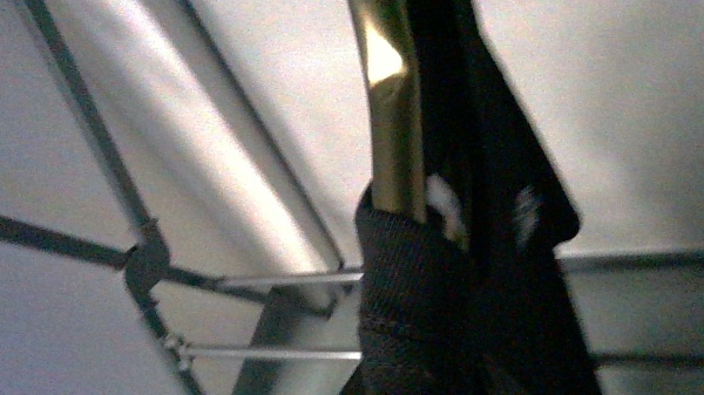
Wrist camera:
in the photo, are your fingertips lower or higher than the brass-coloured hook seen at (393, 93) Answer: lower
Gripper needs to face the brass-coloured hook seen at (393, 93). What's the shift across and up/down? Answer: 0.5 centimeters left, 5.4 centimeters up
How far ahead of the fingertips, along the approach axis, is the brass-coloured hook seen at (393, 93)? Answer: 1.1 centimeters
